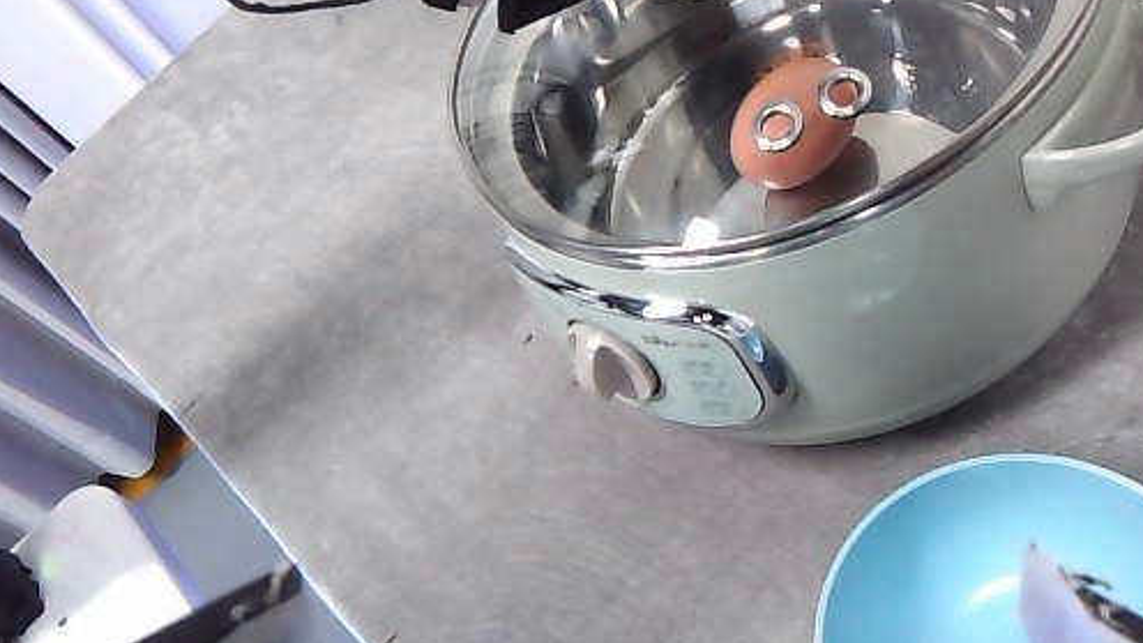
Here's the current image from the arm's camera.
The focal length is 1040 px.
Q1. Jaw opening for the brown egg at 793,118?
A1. 3.6 centimetres.

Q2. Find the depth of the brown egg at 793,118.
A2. 31.4 centimetres.

